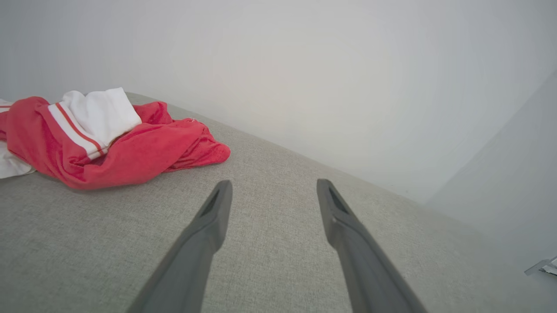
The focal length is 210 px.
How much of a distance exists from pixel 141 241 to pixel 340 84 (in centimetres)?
51.8

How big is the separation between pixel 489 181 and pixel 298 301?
2.889 ft

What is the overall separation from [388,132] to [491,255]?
13.97 inches

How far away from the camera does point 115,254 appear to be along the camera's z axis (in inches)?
6.91

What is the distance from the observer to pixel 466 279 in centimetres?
29.9

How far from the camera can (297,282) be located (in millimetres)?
210

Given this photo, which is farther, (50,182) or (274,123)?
(274,123)

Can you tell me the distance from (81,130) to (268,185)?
0.225 meters

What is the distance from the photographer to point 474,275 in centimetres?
31.3

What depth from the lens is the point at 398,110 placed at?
1.914ft

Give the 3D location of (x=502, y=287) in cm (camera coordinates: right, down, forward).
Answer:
(36.2, 22.3, 31.7)

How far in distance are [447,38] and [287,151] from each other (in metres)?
0.479

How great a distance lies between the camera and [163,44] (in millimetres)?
492

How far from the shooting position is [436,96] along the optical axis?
1.861ft

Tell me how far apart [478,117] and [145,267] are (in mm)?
844

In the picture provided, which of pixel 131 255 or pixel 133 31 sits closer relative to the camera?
pixel 131 255

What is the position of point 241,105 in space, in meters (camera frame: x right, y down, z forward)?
(-0.098, -0.118, 0.564)

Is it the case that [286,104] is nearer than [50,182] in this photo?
No

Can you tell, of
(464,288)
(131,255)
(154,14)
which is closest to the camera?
(131,255)

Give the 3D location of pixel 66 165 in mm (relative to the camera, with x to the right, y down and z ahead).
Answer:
(-184, 14, 176)

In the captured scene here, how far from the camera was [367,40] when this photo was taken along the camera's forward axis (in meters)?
0.494

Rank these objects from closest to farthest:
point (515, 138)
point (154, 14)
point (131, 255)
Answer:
1. point (131, 255)
2. point (154, 14)
3. point (515, 138)

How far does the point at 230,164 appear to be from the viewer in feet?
1.062
